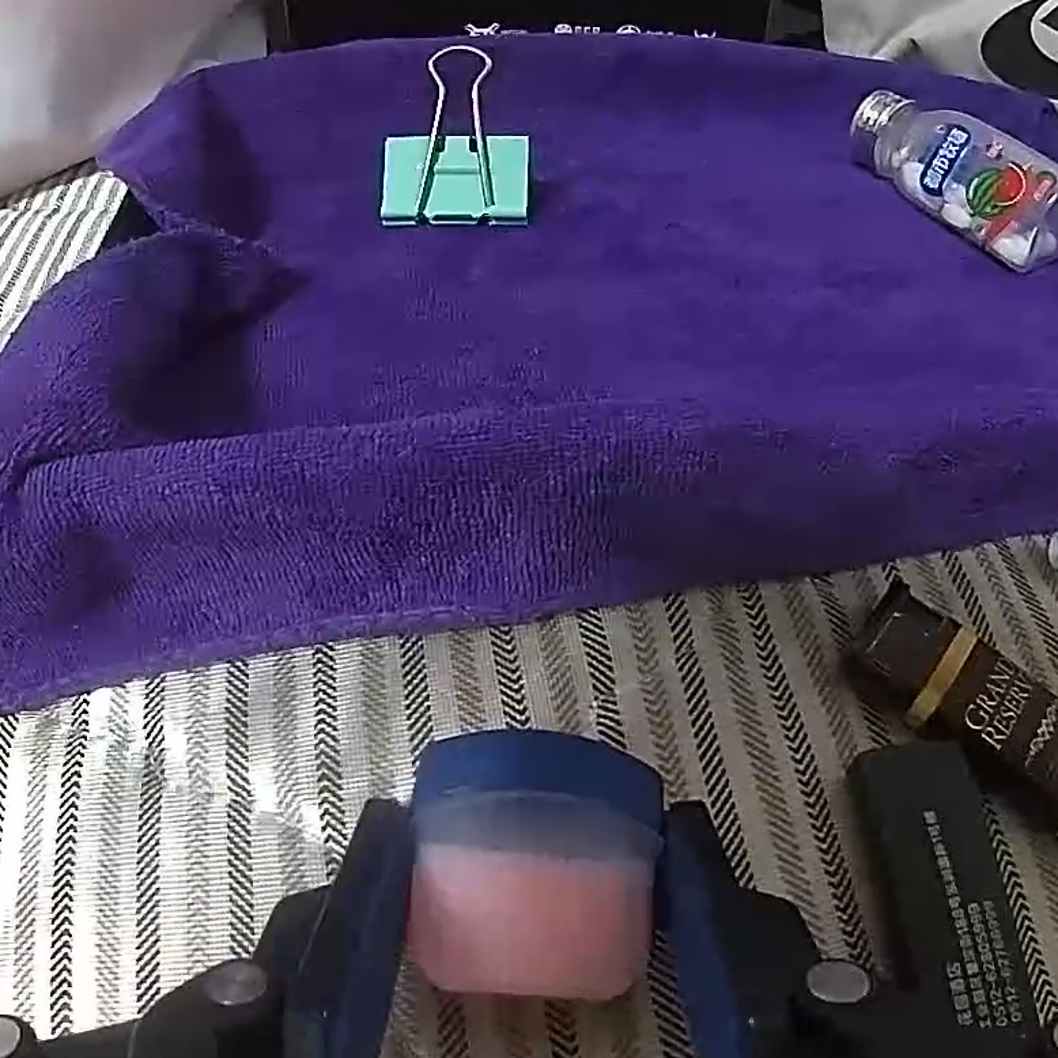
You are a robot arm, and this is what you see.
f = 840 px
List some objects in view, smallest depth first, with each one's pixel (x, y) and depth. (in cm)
black rectangular box: [921, 808], 11.9 cm
teal binder clip: [433, 178], 21.0 cm

